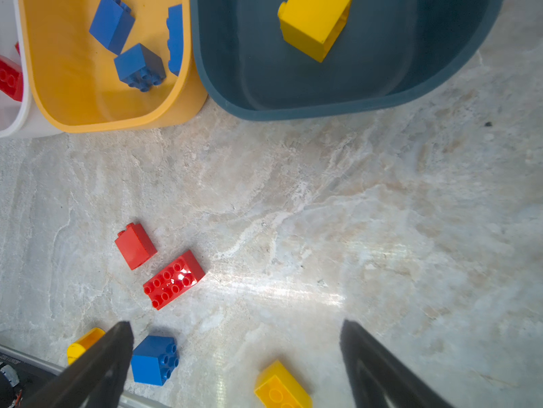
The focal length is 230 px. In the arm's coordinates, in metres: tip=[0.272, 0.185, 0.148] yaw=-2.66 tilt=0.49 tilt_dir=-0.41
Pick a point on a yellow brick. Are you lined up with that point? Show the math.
Yellow brick: at (279, 391)
Where the gripper would land: (278, 245)
Offset right in the picture ≈ 0.007 m
Offset up in the picture ≈ -0.128 m
Picture right, in the arm's axes = (cos(yaw), sin(yaw)) = (cos(-2.66), sin(-2.66)) = (-0.886, -0.463)
Picture up, in the arm's axes = (-sin(yaw), cos(yaw)) = (0.463, -0.886)
Move = offset right × picture right + offset up × picture up = 0.007 × (-0.886, -0.463) + (-0.128) × (0.463, -0.886) = (-0.065, 0.110) m
New position = tip + move = (0.272, 0.185) + (-0.065, 0.110) = (0.207, 0.295) m
Length of the move = √((-0.065)² + 0.110²) = 0.128 m
Lined up (within 0.02 m)? 0.128 ≥ 0.02, so no
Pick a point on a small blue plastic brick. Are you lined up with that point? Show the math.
Small blue plastic brick: at (155, 360)
Where the gripper would land: (278, 245)
Offset right in the picture ≈ -0.124 m
Offset up in the picture ≈ -0.121 m
Picture right, in the arm's axes = (cos(yaw), sin(yaw)) = (cos(-2.66), sin(-2.66)) = (-0.886, -0.463)
Picture up, in the arm's axes = (-sin(yaw), cos(yaw)) = (0.463, -0.886)
Move = offset right × picture right + offset up × picture up = -0.124 × (-0.886, -0.463) + (-0.121) × (0.463, -0.886) = (0.054, 0.165) m
New position = tip + move = (0.272, 0.185) + (0.054, 0.165) = (0.326, 0.350) m
Length of the move = √(0.054² + 0.165²) = 0.174 m
Lined up (within 0.02 m)? 0.174 ≥ 0.02, so no
